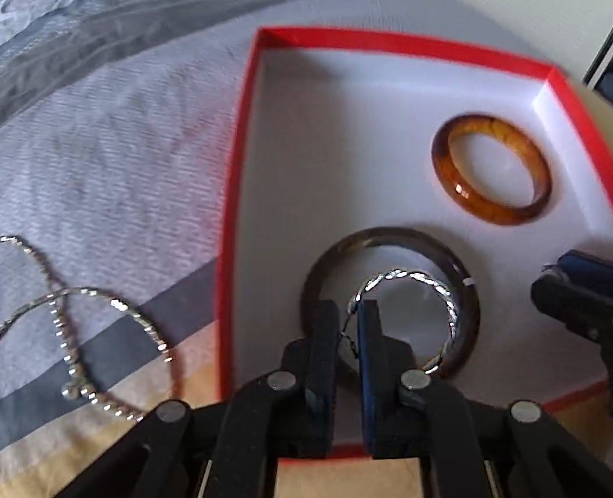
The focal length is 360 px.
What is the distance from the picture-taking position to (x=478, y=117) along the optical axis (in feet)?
0.62

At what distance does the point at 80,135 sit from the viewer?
18.2 centimetres

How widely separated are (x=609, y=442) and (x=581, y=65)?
3.170ft

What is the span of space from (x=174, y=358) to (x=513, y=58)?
258 millimetres

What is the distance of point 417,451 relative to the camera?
0.07 m

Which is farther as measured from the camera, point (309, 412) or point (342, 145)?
point (342, 145)

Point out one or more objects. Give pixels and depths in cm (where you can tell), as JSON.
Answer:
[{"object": "twisted silver bangle", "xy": [433, 285]}, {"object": "red tray", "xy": [232, 198], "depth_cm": 13.2}, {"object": "dark bangle", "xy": [462, 291]}, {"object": "striped bedspread", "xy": [62, 104], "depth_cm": 19.5}, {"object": "amber bangle", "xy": [494, 186]}, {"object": "silver chain necklace", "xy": [56, 304]}]

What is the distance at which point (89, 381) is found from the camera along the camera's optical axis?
0.13 meters

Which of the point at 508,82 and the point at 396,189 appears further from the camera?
the point at 508,82

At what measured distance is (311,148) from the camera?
18.2 centimetres

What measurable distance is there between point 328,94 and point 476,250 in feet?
0.40

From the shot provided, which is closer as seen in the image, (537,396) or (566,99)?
(537,396)

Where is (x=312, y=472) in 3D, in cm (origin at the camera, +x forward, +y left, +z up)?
(11.8, 0.0, -8.6)

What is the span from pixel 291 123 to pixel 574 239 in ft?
0.58

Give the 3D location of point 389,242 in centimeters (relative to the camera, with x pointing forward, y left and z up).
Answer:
(15.6, -3.7, 0.3)

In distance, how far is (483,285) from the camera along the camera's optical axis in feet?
0.51

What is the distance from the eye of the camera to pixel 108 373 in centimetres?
13.0

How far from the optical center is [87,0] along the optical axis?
0.993ft
